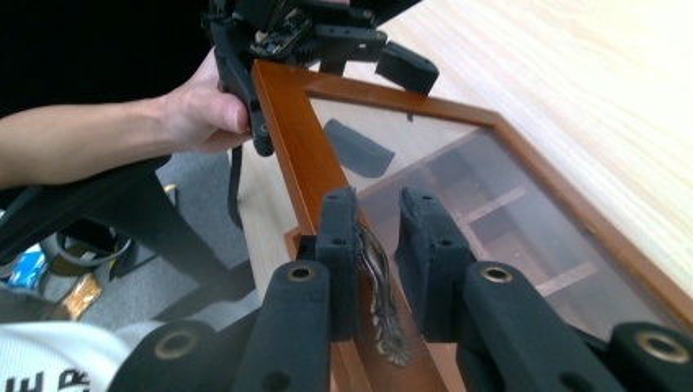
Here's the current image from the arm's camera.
**What distance separates the spot at (245, 187) from the camera? Round it.**
43 centimeters

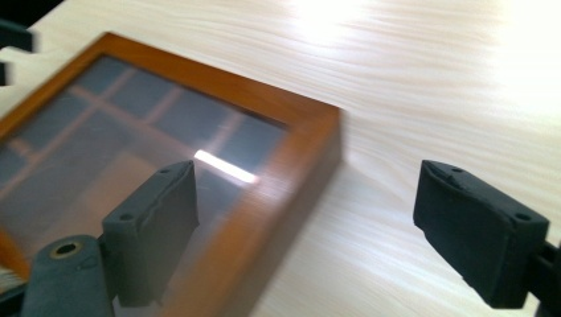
**What distance separates the spot at (549, 112) from the camera? Round it.**
21 centimeters

